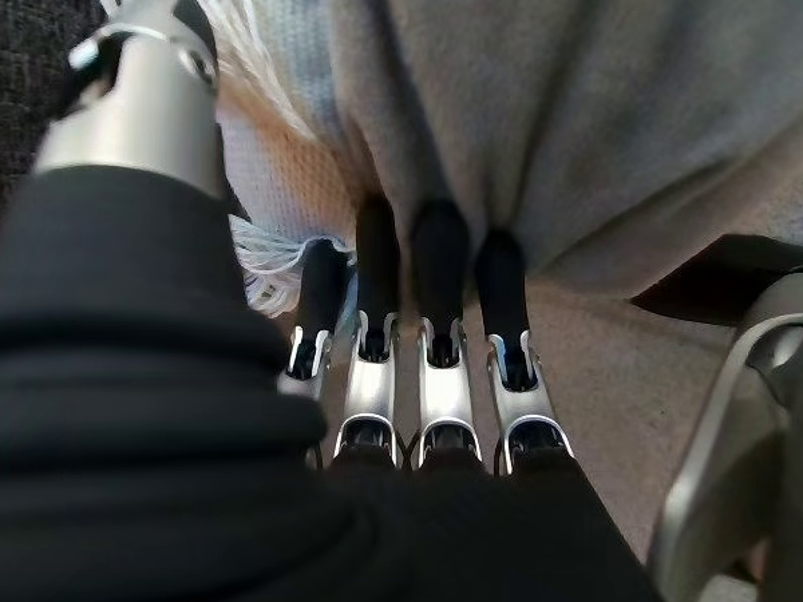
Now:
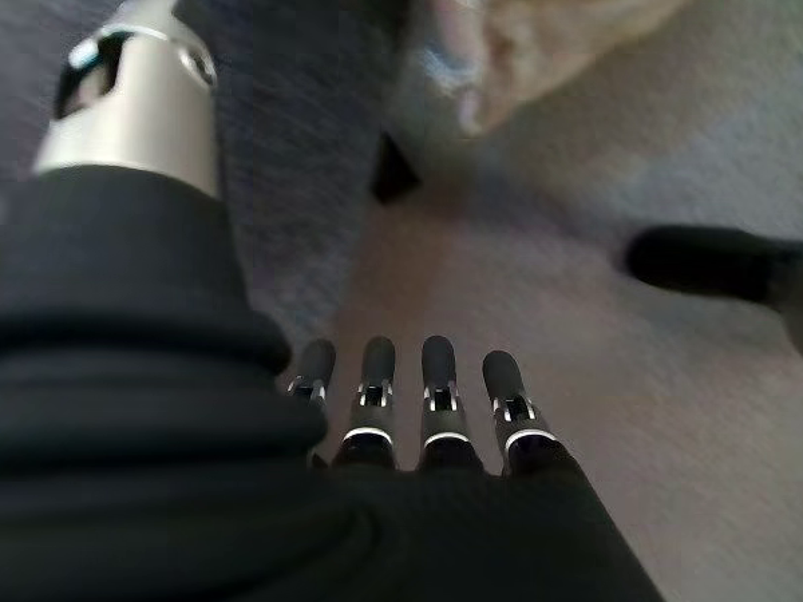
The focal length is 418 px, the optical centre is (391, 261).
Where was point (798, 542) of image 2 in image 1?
out of view
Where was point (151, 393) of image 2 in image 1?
on the gripper
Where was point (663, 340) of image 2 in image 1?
[653, 369]
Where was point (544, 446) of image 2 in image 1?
on the gripper
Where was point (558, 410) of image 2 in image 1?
hidden
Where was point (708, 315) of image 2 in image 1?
[711, 340]
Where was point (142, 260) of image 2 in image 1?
on the gripper
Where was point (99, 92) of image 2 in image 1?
on the gripper
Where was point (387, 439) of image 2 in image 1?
on the gripper
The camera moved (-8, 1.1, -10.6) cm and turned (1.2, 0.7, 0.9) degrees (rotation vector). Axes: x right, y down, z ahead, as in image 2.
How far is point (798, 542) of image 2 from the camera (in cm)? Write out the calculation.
Match in image 1: out of view, so can't triangulate
Estimated depth ≈ 45.6 cm
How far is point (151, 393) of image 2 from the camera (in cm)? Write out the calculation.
Match in image 1: it moves with the camera, so can't triangulate
Estimated depth ≈ 4.8 cm
